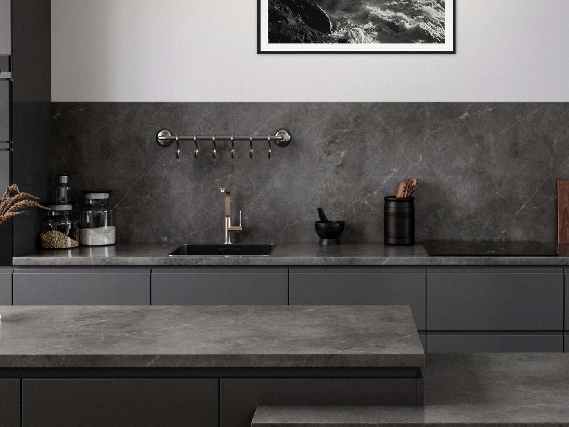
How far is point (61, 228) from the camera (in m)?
4.180
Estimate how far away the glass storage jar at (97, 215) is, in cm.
423.8
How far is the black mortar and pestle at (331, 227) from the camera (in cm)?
426.6
